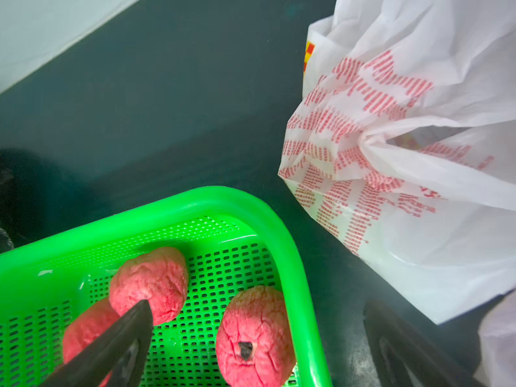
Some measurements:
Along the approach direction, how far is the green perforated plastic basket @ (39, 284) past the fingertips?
Around 12.4 centimetres.
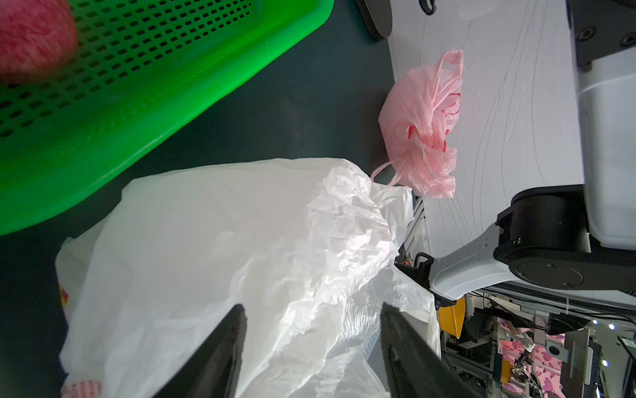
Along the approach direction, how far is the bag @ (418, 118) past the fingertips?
Around 36.2 centimetres.
